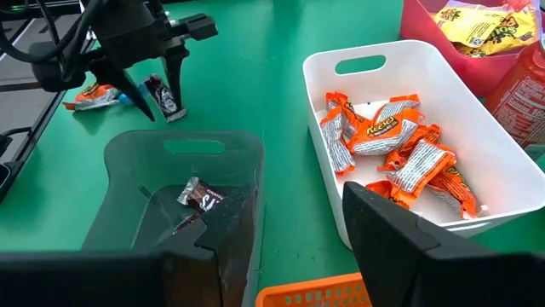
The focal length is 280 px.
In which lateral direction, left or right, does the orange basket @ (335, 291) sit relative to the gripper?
Right

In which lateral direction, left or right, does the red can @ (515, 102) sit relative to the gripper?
Right

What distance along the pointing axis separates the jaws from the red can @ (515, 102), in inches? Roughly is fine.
5 in

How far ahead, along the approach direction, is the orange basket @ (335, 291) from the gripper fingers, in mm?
46 mm

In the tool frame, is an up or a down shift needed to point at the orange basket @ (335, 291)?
Down

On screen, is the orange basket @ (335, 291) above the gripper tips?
No

